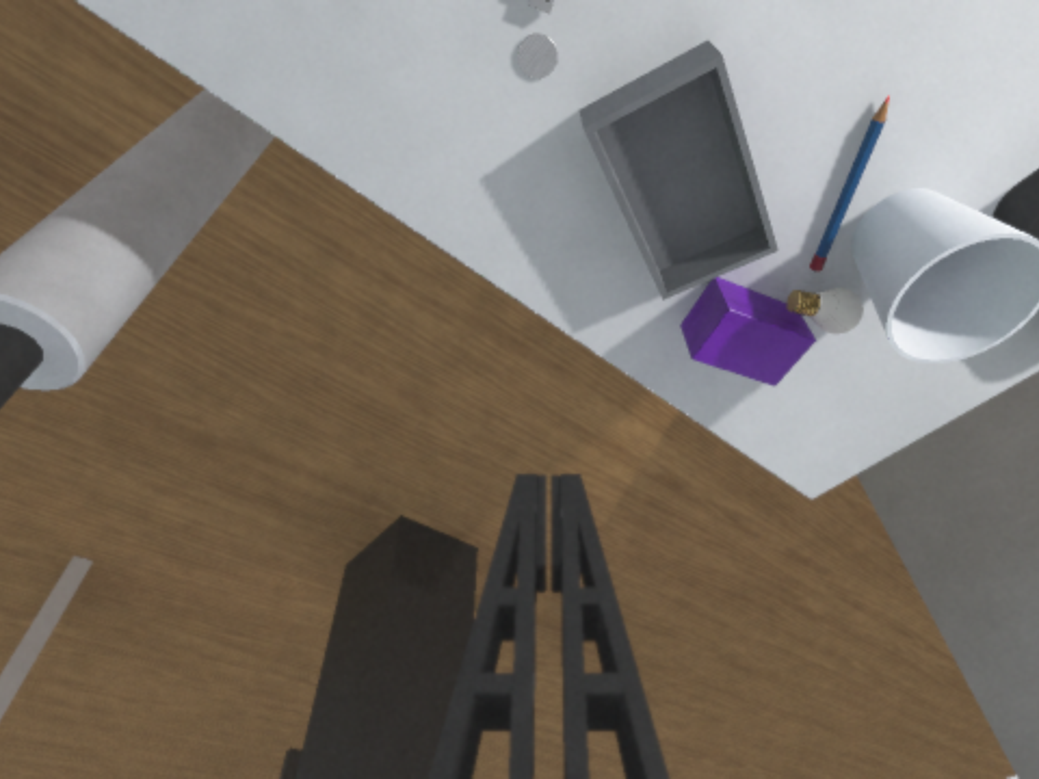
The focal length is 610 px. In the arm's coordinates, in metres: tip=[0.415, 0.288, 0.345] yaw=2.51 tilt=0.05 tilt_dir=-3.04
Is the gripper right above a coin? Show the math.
Coin: pixel (537, 55)
Spot straight below the gripper: (528, 67)
Offset right in the image: about 0.006 m
Offset up in the image: about 0.007 m
Image right, in the arm's axes = (cos(yaw), sin(yaw)) = (cos(2.51), sin(2.51)) = (-0.807, 0.590)
Image up, in the arm's axes = (-sin(yaw), cos(yaw)) = (-0.590, -0.807)
Move = offset right * image right + offset up * image up = 0.006 * (-0.807, 0.590) + 0.007 * (-0.590, -0.807) = (-0.009, -0.002) m
Target = tip + move = (0.415, 0.288) + (-0.009, -0.002) = (0.406, 0.286) m
Distance to move = sqrt((-0.009)^2 + (-0.002)^2) = 0.009 m
Lined up (within 0.02 m)? 0.009 < 0.02, so yes
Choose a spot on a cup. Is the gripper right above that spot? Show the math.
Cup: pixel (957, 286)
Spot straight below the gripper: (528, 67)
Offset right in the image: about 0.285 m
Offset up in the image: about -0.126 m
Image right, in the arm's axes = (cos(yaw), sin(yaw)) = (cos(2.51), sin(2.51)) = (-0.807, 0.590)
Image up, in the arm's axes = (-sin(yaw), cos(yaw)) = (-0.590, -0.807)
Move = offset right * image right + offset up * image up = 0.285 * (-0.807, 0.590) + (-0.126) * (-0.590, -0.807) = (-0.156, 0.270) m
Target = tip + move = (0.415, 0.288) + (-0.156, 0.270) = (0.259, 0.558) m
Distance to move = sqrt((-0.156)^2 + 0.270^2) = 0.312 m
Lined up (within 0.02 m)? 0.312 >= 0.02, so no
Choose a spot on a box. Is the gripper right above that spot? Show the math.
Box: pixel (745, 332)
Spot straight below the gripper: (528, 67)
Offset right in the image: about 0.147 m
Offset up in the image: about -0.158 m
Image right, in the arm's axes = (cos(yaw), sin(yaw)) = (cos(2.51), sin(2.51)) = (-0.807, 0.590)
Image up, in the arm's axes = (-sin(yaw), cos(yaw)) = (-0.590, -0.807)
Move = offset right * image right + offset up * image up = 0.147 * (-0.807, 0.590) + (-0.158) * (-0.590, -0.807) = (-0.025, 0.214) m
Target = tip + move = (0.415, 0.288) + (-0.025, 0.214) = (0.390, 0.502) m
Distance to move = sqrt((-0.025)^2 + 0.214^2) = 0.215 m
Lined up (within 0.02 m)? 0.215 >= 0.02, so no
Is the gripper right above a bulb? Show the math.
Bulb: pixel (827, 308)
Spot straight below the gripper: (528, 67)
Offset right in the image: about 0.209 m
Offset up in the image: about -0.152 m
Image right, in the arm's axes = (cos(yaw), sin(yaw)) = (cos(2.51), sin(2.51)) = (-0.807, 0.590)
Image up, in the arm's axes = (-sin(yaw), cos(yaw)) = (-0.590, -0.807)
Move = offset right * image right + offset up * image up = 0.209 * (-0.807, 0.590) + (-0.152) * (-0.590, -0.807) = (-0.079, 0.246) m
Target = tip + move = (0.415, 0.288) + (-0.079, 0.246) = (0.336, 0.534) m
Distance to move = sqrt((-0.079)^2 + 0.246^2) = 0.258 m
Lined up (within 0.02 m)? 0.258 >= 0.02, so no
